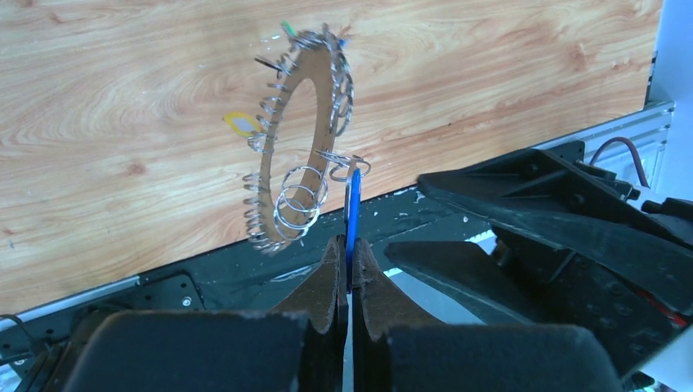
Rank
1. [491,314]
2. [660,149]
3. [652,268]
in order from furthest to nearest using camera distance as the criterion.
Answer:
[660,149]
[491,314]
[652,268]

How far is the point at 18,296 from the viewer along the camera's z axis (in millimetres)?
367

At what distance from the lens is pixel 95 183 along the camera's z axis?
1.162ft

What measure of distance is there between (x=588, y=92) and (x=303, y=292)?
619 millimetres

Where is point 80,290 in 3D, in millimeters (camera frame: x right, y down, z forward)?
(-302, 101, 387)

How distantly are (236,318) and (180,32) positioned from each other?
14.86 inches

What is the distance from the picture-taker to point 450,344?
0.03 m

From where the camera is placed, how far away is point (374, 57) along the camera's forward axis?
1.334 ft

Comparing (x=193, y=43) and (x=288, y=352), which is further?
(x=193, y=43)

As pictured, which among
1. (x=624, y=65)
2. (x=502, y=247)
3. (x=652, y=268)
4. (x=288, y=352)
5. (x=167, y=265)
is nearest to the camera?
(x=288, y=352)

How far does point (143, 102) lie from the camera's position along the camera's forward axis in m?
0.34

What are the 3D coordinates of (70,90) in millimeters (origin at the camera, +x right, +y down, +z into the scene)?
(-259, -100, 320)

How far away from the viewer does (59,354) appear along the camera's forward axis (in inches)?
11.63

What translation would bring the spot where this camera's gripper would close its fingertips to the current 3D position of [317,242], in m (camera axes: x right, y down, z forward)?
(-0.045, 0.040, 0.317)

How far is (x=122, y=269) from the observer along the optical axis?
395 millimetres

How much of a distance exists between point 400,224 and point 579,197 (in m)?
0.34

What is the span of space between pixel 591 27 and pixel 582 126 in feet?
0.48

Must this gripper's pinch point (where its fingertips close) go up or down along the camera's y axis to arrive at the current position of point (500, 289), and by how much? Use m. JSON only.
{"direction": "down", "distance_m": 0.032}

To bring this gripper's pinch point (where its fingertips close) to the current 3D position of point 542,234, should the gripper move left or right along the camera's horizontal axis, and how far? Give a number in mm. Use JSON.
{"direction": "right", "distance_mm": 87}

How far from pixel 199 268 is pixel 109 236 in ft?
0.33

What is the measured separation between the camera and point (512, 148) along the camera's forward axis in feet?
1.73

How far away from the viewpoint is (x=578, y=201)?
0.17 meters

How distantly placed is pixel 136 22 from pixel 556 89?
53.6 cm

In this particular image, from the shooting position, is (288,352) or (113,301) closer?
(288,352)

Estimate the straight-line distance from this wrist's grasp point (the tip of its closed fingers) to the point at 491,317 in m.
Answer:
0.09

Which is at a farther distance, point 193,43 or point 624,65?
point 624,65

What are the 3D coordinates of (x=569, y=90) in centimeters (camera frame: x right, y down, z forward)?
(32.4, -16.4, 52.5)
